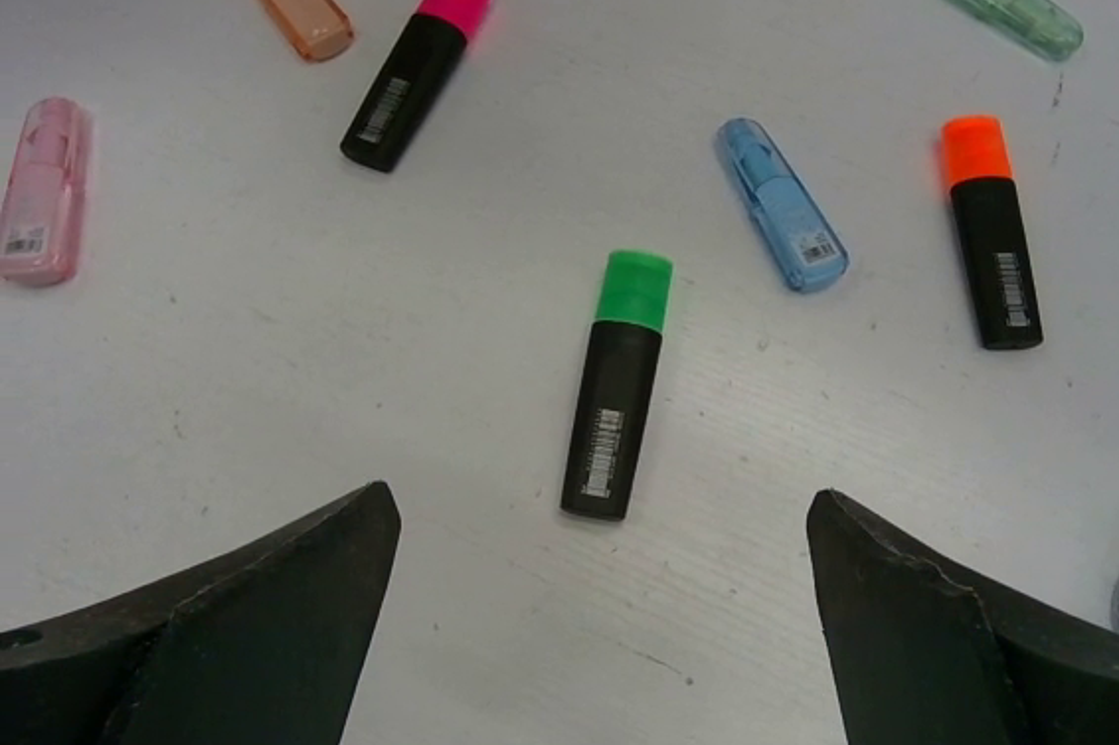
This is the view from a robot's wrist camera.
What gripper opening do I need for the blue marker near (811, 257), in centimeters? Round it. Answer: ~2 centimeters.
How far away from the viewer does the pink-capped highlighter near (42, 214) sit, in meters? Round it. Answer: ~0.30 meters.
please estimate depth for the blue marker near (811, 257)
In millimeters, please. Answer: ~309 millimeters.
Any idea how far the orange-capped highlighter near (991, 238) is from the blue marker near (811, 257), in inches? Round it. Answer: ~3 inches.
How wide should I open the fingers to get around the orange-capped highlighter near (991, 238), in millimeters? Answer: ~25 millimeters.
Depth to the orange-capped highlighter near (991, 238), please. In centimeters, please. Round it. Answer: ~32 centimeters.
